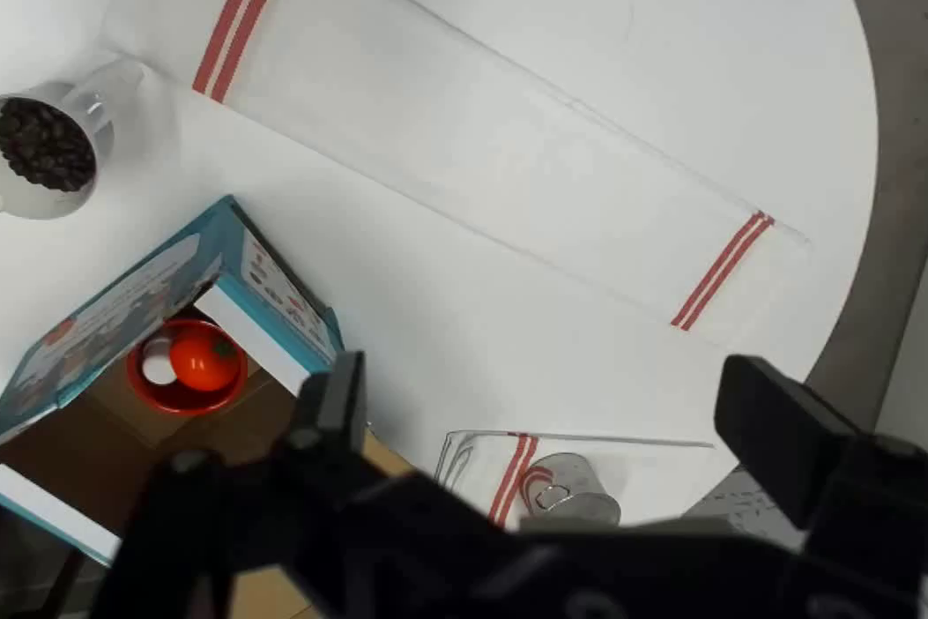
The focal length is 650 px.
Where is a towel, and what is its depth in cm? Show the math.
Position in the image: (329, 60)
Endpoints: (421, 203), (496, 55)
Apparent size = √((496 − 421)² + (203 − 55)²) = 166 px
Real size ≈ 13.6 cm
Distance = focal length × real size ÷ apparent size = 650 × 13.6 ÷ 166 = 53.3 cm
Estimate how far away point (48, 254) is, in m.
0.537
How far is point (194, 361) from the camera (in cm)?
51.2
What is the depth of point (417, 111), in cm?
53.0
